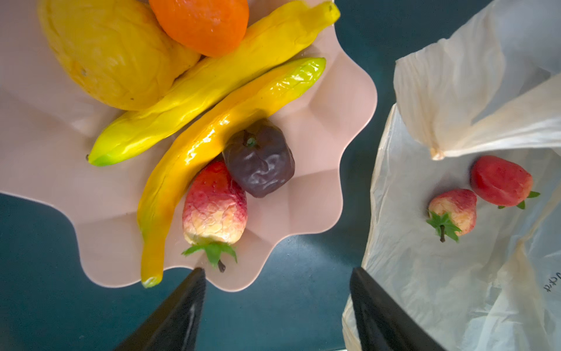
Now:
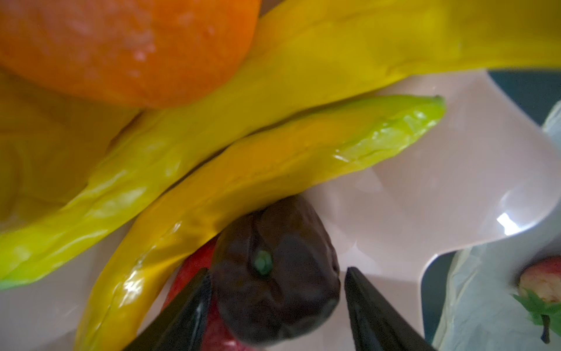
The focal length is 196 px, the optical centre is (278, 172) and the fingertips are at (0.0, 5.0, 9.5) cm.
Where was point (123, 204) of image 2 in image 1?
[175, 120]
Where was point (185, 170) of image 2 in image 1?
[206, 105]
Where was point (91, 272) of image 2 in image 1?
[142, 178]
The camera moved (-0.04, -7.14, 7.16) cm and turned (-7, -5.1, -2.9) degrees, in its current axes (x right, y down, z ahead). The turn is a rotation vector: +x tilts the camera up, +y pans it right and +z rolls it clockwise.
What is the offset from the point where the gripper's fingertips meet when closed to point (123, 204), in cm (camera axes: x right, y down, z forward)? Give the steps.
In image 1: (175, 120)
Lens distortion: small, but non-square pixels can throw off triangulation
Estimated depth ≈ 7.8 cm
Right of the camera = (x - centre x) × depth / focal length = (123 - 278) × 7.8 / 196 = -6.2 cm
Down from the camera = (y - centre y) × depth / focal length = (204 - 172) × 7.8 / 196 = 1.3 cm
Offset = (right, down, depth) - fingertips = (-6.2, 1.3, 7.8) - (0.0, 5.0, 9.5) = (-6.2, -3.7, -1.7) cm
Between the fingers? no
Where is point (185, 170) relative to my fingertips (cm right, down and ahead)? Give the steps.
In image 1: (206, 105)
Lens distortion: small, but non-square pixels can throw off triangulation
Estimated depth ≈ 8.0 cm
Right of the camera = (x - centre x) × depth / focal length = (185 - 278) × 8.0 / 196 = -3.8 cm
Down from the camera = (y - centre y) × depth / focal length = (170 - 172) × 8.0 / 196 = -0.1 cm
Offset = (right, down, depth) - fingertips = (-3.8, -0.1, 8.0) - (0.0, 5.0, 9.5) = (-3.8, -5.1, -1.5) cm
Between the fingers? no
